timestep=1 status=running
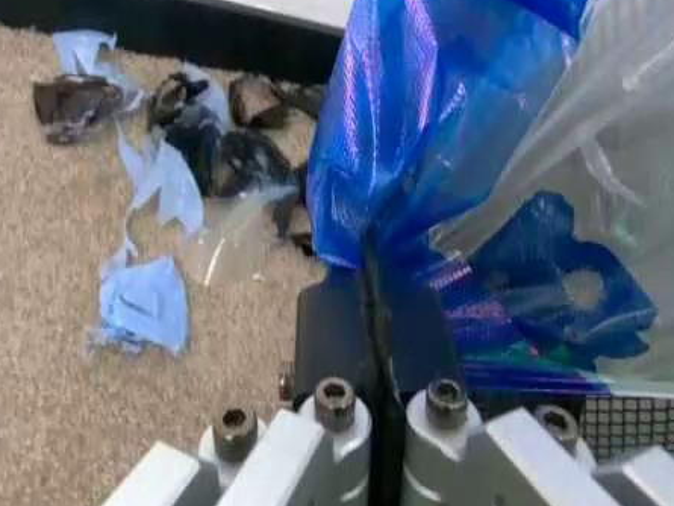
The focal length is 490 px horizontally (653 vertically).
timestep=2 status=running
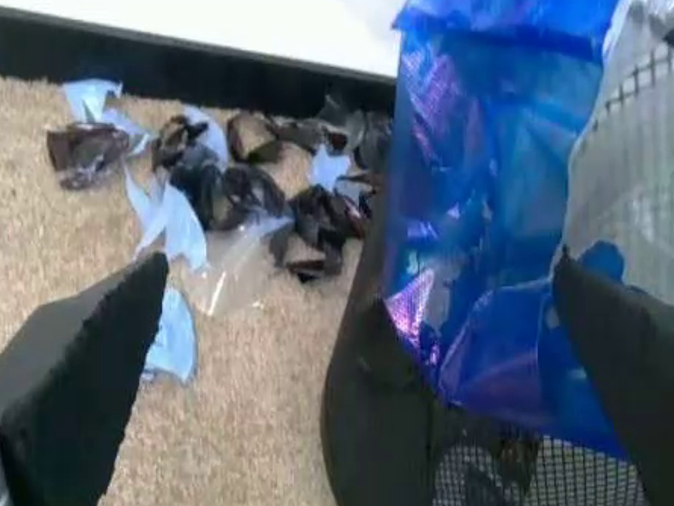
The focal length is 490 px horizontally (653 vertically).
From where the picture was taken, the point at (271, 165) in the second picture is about 46.5 cm away.
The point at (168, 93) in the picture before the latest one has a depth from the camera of 37.9 cm.
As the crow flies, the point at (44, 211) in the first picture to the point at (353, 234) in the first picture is 26.4 cm.
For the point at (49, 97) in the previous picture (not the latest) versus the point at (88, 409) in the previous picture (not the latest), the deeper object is the point at (49, 97) in the previous picture (not the latest).
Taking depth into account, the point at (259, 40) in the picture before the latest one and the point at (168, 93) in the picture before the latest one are 9.6 cm apart.
